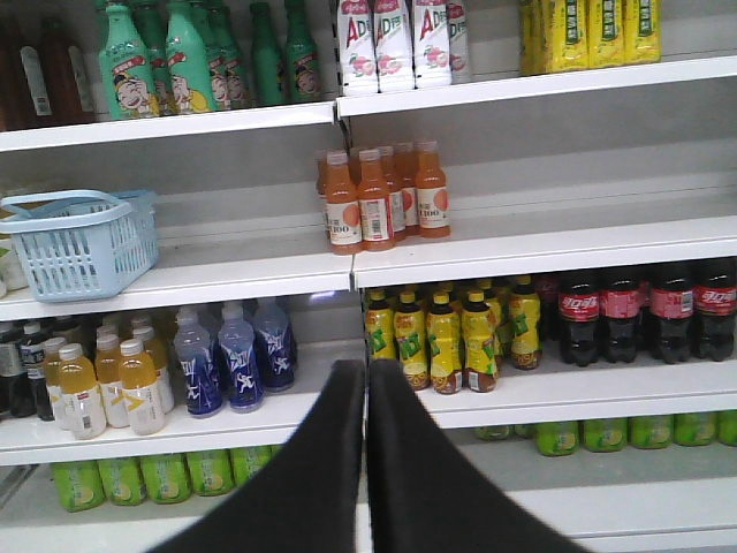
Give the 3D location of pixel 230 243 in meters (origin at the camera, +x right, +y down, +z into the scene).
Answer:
(-0.311, -0.036, 1.319)

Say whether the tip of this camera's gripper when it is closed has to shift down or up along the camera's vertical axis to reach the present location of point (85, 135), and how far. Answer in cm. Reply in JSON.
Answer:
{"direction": "up", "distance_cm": 23.4}

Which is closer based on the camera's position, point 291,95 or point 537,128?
point 291,95

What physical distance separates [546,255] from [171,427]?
72.8 cm

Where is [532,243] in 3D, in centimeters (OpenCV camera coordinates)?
(31.4, -3.0, 107.1)

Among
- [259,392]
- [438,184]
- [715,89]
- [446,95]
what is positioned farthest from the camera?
[715,89]

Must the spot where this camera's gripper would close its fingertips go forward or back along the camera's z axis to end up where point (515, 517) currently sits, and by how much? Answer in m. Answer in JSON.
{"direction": "back", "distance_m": 0.054}

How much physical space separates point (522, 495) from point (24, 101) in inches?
50.75

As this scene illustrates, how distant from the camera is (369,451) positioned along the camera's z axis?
0.334ft

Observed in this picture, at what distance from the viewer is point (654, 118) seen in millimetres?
1269

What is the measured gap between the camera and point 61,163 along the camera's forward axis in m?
1.32

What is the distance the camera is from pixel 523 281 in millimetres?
1175

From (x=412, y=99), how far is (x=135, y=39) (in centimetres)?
47.0

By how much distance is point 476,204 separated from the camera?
4.356 ft

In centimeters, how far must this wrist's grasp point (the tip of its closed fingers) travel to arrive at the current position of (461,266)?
90.0

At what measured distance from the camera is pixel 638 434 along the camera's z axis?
1.31 m

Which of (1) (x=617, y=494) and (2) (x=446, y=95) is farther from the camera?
(1) (x=617, y=494)

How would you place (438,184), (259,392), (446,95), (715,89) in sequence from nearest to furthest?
(446,95) → (259,392) → (438,184) → (715,89)

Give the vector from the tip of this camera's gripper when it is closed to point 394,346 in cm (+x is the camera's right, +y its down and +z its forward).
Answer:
(6.0, 15.3, 107.5)

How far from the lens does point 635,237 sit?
103.9cm

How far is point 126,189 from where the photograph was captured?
52.70 inches

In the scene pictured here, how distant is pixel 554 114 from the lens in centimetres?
127.5

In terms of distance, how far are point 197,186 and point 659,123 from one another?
105.4 cm

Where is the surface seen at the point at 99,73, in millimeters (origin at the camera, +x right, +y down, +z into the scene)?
(-574, -404, 1242)

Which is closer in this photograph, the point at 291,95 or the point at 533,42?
the point at 533,42

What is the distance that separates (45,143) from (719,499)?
142.7 cm

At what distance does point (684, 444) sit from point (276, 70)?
123.6cm
